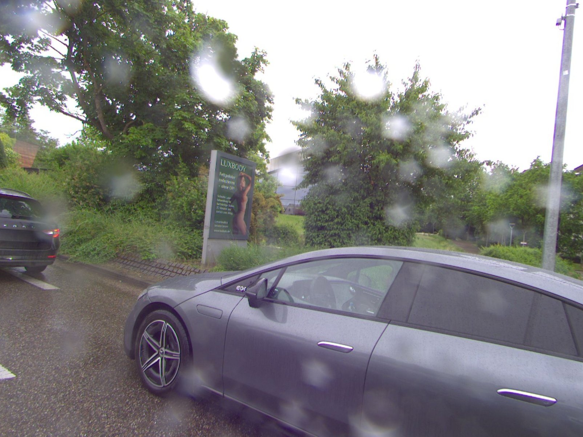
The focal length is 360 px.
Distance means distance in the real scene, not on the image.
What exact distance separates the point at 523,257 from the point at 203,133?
27011 millimetres

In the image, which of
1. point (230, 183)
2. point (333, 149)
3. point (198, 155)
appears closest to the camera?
point (333, 149)

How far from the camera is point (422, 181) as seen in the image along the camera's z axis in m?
7.23

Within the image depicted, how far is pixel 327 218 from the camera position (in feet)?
24.5

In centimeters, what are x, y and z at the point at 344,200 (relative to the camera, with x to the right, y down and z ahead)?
(109, -35, 735)

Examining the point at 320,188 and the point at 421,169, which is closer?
the point at 421,169

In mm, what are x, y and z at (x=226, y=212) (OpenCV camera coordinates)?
(-1531, -143, 8599)

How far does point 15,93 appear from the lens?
14.2 meters

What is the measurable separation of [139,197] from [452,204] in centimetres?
864

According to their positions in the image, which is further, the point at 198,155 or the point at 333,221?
the point at 198,155

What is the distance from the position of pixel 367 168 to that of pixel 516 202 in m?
35.2

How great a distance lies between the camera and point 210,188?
10.1 m

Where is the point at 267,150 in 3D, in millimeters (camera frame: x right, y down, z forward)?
(-1747, -4866, 26836)

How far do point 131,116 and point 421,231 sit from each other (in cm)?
974

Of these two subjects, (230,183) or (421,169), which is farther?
(230,183)

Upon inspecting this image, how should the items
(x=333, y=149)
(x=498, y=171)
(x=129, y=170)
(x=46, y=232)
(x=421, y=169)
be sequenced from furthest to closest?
(x=498, y=171), (x=129, y=170), (x=333, y=149), (x=421, y=169), (x=46, y=232)

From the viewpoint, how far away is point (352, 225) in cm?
718

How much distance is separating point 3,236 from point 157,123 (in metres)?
8.21

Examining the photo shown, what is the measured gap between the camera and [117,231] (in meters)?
9.44

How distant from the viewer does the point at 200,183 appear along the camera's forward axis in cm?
1048

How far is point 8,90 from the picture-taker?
14.2 metres

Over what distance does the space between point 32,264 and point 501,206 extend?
147ft

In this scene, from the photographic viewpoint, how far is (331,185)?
7618 mm
